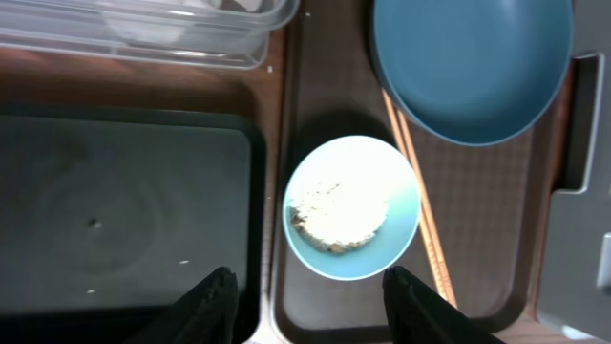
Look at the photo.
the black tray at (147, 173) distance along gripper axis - 160 mm
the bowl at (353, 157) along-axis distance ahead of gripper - 182 mm
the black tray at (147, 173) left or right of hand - left
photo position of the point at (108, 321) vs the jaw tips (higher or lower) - lower
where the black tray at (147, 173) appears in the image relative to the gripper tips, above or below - above
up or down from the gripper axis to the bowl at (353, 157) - down
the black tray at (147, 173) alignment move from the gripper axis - 133 mm to the left; 42 mm down
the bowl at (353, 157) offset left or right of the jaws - 41 mm to the right
